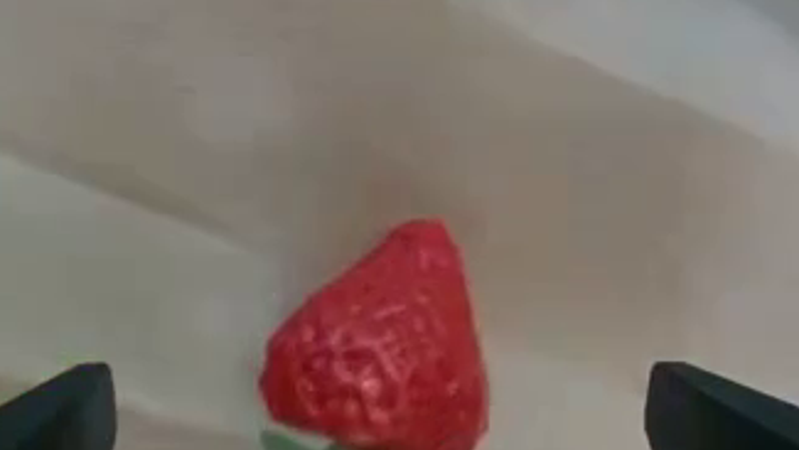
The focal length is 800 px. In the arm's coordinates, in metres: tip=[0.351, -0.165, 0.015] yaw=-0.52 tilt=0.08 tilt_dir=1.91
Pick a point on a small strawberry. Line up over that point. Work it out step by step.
Small strawberry: pixel (379, 347)
Spot straight below the gripper: (404, 398)
Gap right in the picture ≈ -0.003 m
Gap up in the picture ≈ 0.010 m
Picture right, in the arm's axes = (cos(yaw), sin(yaw)) = (cos(-0.52), sin(-0.52)) = (0.868, -0.497)
Picture up, in the arm's axes = (-sin(yaw), cos(yaw)) = (0.497, 0.868)
Move = gap right × picture right + gap up × picture up = -0.003 × (0.868, -0.497) + 0.010 × (0.497, 0.868) = (0.002, 0.010) m
New position = tip + move = (0.351, -0.165) + (0.002, 0.010) = (0.353, -0.155) m
Distance to move = √(0.002² + 0.010²) = 0.010 m
Lined up to begin with (within 0.02 m)? 0.010 < 0.02, so yes
